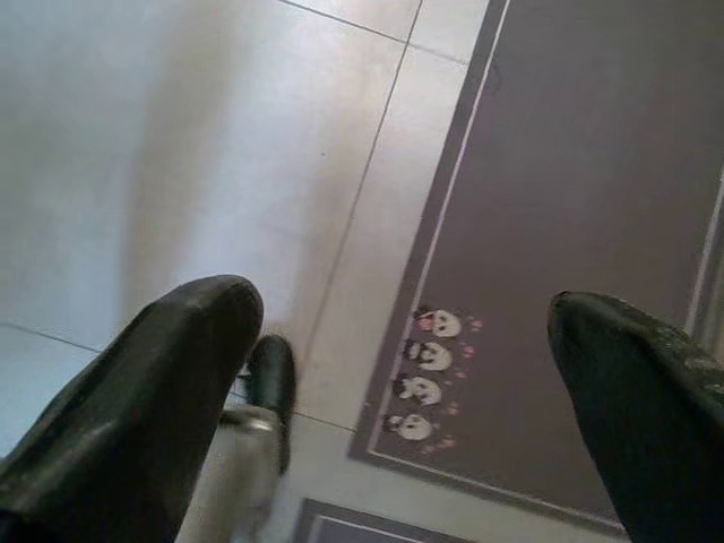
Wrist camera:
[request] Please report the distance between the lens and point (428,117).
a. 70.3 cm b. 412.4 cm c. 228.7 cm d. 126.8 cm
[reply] a.
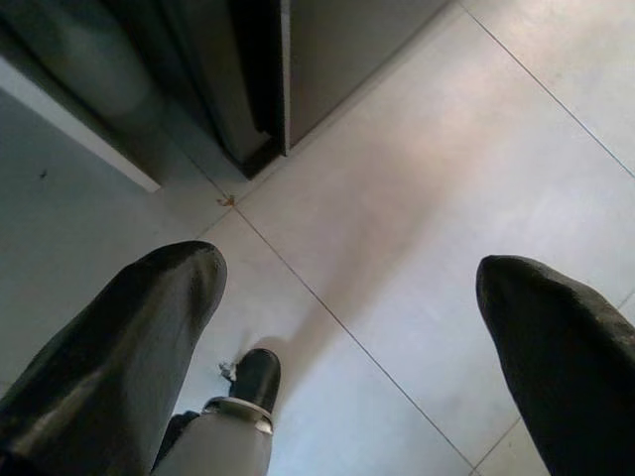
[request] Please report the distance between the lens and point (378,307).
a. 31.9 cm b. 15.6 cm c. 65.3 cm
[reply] c.
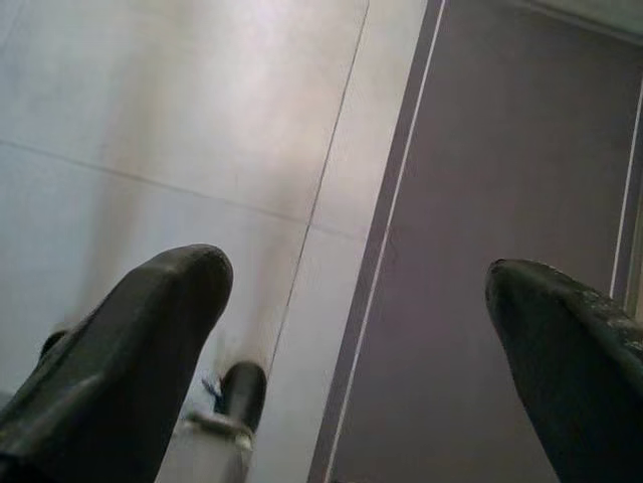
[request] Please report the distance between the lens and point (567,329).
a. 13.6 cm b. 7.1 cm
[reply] b.
